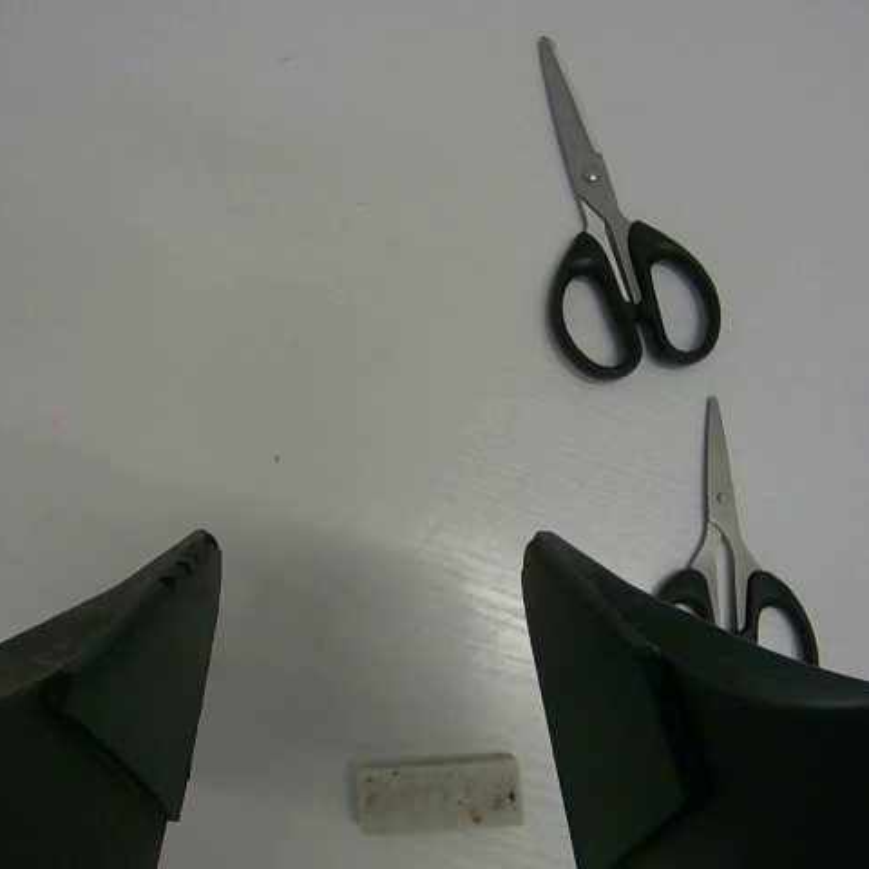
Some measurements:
- If you use the white eraser as a reference, is the scissors on the left or the right in the photo?
- right
- Given the white eraser, is the scissors down or up from it in the picture?
- up
